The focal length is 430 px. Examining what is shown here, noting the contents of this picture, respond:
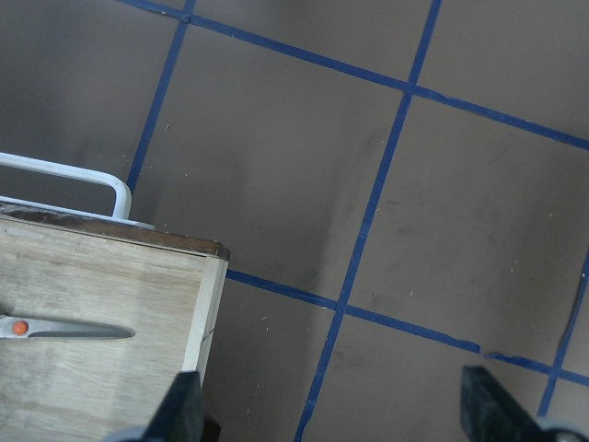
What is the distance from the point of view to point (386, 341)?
0.447 metres

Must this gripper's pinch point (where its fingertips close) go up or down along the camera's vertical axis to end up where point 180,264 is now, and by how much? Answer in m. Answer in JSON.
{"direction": "up", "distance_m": 0.025}

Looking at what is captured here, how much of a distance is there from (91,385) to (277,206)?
22.9 cm

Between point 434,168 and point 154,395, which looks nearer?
point 154,395

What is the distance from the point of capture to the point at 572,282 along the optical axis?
45.0 centimetres

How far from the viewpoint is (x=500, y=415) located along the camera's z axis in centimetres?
11.7

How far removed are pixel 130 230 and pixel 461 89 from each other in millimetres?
357

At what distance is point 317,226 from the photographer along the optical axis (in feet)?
1.456

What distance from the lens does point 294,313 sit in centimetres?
44.4

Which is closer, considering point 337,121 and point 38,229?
point 38,229

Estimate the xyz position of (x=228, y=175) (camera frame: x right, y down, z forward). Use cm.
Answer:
(-6.9, -4.9, 44.1)

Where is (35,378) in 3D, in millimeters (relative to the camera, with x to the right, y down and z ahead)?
(-196, 117, 320)

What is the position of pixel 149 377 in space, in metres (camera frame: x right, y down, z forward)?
(-0.111, 0.118, 0.325)

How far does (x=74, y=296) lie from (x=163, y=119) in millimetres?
200

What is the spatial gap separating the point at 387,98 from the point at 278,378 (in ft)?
1.025

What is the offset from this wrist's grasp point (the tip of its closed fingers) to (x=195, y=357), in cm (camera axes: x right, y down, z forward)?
(-7.8, 3.1, 12.2)

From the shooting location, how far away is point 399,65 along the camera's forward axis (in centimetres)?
44.3

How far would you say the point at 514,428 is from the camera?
110 mm

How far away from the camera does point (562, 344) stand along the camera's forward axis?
451 millimetres

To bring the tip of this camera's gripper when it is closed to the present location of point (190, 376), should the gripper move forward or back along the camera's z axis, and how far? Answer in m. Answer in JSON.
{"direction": "back", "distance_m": 0.021}

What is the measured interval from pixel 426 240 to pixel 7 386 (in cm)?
38.9

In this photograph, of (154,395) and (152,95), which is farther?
(152,95)

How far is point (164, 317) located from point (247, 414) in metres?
0.178

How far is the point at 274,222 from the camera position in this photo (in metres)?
0.443

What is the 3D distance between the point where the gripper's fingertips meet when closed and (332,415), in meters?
0.321
